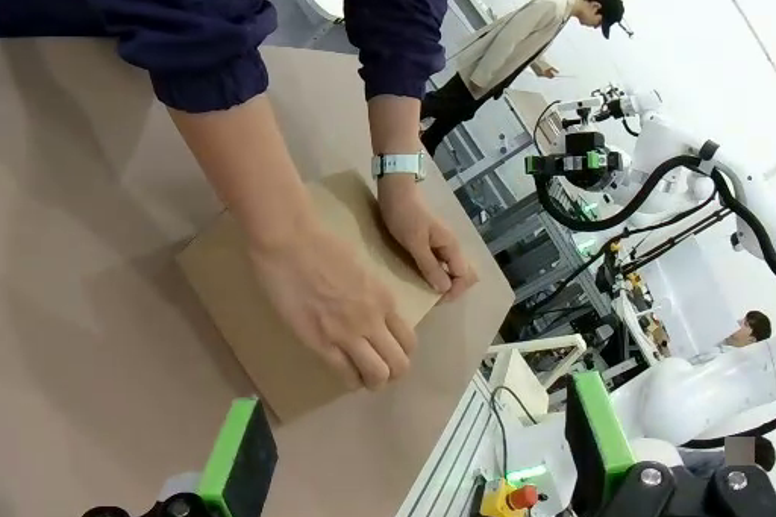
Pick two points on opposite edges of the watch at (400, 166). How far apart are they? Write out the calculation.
Physical size ≈ 6.1 cm
Opposite edges: (372, 166), (423, 166)
Size in pixels = 423 - 372 = 51 px
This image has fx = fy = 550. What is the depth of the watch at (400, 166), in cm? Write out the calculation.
Distance = focal length · physical size / size in pixels = 550 · 6.1 / 51 = 65.8 cm
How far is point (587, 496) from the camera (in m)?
0.116
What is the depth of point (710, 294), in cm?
235.6
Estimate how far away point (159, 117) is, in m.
0.527
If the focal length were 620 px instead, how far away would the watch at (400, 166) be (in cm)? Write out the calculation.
Distance = focal length · physical size / size in pixels = 620 · 6.1 / 51 = 74.2 cm
